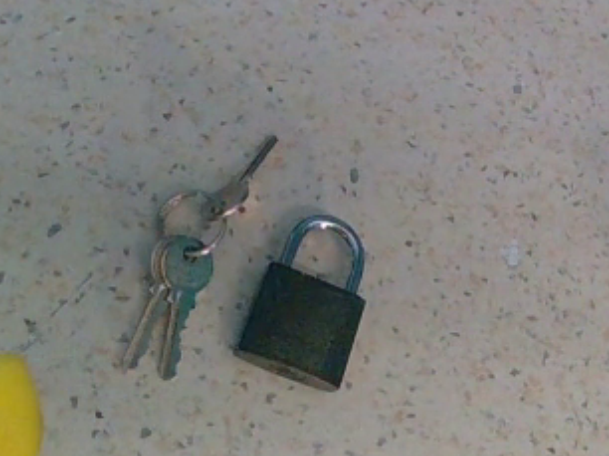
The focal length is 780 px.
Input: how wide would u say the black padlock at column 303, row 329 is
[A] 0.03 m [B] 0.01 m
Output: [A] 0.03 m
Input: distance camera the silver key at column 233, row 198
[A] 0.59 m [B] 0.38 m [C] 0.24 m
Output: [C] 0.24 m
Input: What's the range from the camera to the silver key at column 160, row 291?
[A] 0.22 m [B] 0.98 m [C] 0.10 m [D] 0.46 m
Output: [A] 0.22 m
